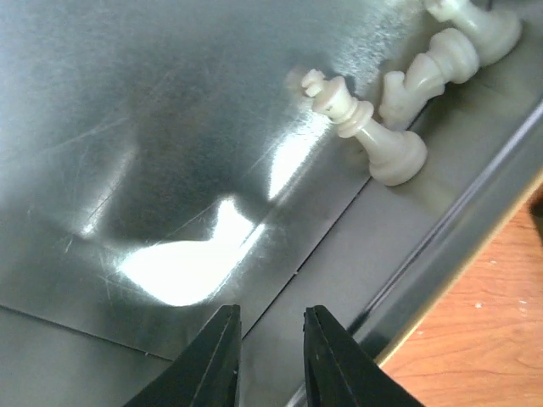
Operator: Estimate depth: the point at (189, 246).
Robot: The point at (189, 246) appears at a camera distance of 12.9cm.
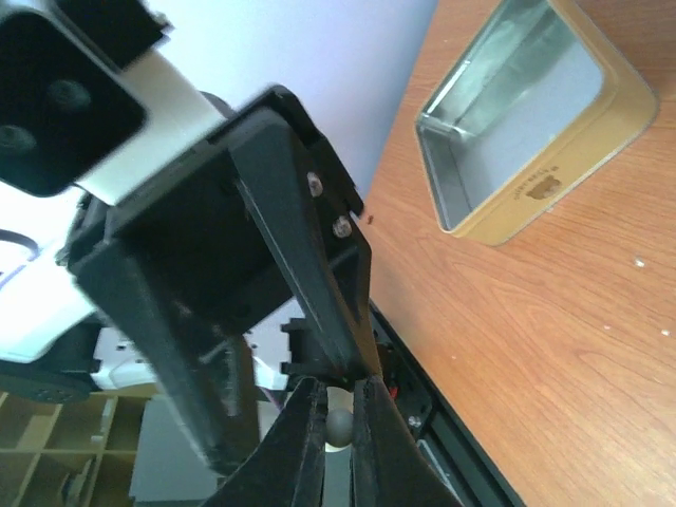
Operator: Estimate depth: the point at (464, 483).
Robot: The point at (464, 483) appears at a camera distance of 38.4cm.
